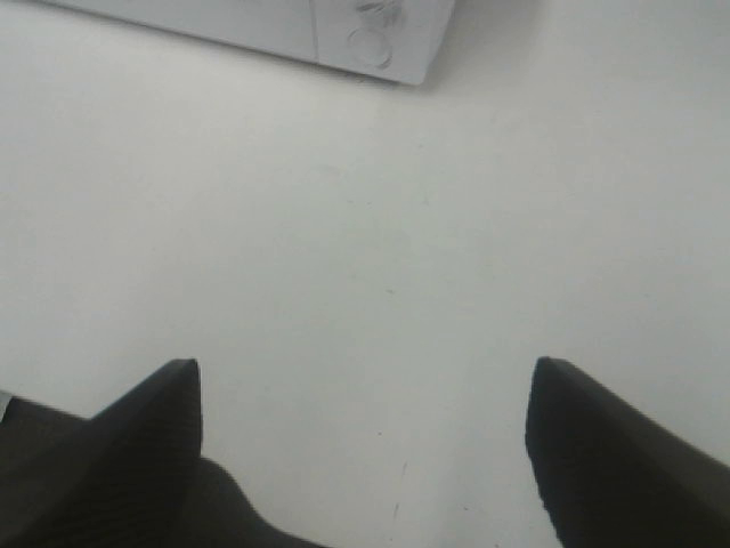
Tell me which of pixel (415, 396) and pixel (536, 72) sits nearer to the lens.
pixel (415, 396)
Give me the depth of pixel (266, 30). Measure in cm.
47.3
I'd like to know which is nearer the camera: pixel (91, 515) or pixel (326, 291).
pixel (91, 515)
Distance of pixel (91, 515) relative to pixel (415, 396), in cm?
31.6
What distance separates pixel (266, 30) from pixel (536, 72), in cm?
23.6
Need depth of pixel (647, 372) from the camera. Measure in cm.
38.4
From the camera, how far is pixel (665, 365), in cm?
38.7
